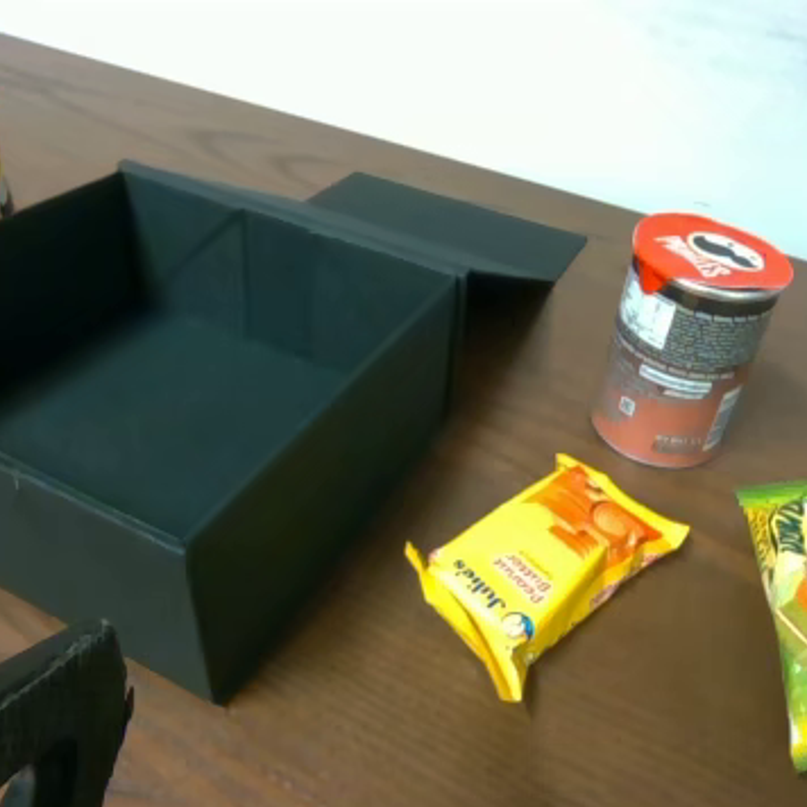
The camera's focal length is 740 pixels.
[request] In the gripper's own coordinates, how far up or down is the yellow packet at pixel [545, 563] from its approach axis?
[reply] 92 millimetres down
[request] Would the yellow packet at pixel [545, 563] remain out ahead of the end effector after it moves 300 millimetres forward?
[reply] no
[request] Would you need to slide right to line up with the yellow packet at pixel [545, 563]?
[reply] yes
